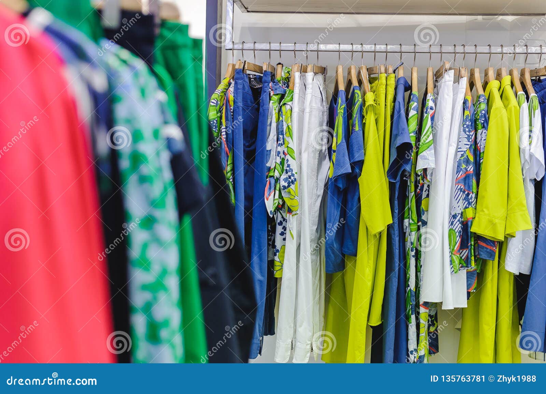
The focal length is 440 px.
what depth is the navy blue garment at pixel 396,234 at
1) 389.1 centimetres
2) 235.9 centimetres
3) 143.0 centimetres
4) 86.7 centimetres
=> 3)
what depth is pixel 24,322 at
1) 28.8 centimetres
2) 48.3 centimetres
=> 2)
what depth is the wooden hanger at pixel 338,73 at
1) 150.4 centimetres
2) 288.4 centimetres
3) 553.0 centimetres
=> 1)
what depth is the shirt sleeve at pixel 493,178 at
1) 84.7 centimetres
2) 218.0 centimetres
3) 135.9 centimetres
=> 3)
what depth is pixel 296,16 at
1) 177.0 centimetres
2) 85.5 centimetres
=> 1)
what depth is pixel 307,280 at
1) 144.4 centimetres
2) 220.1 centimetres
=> 1)
